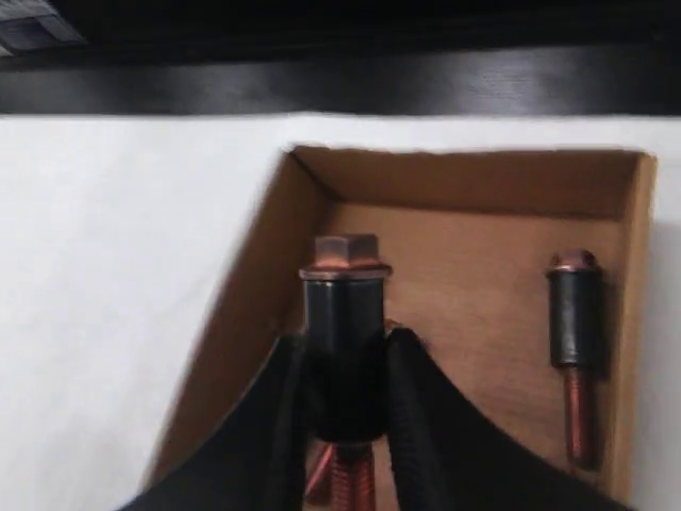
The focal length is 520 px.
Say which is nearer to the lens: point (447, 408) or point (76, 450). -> Point (447, 408).
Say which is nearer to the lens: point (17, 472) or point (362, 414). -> Point (362, 414).
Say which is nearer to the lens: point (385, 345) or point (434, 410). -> Point (434, 410).
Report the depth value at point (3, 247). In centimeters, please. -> 31.2 cm.
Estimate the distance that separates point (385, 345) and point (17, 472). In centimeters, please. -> 23.0 cm.
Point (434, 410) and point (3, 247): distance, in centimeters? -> 31.2 cm.
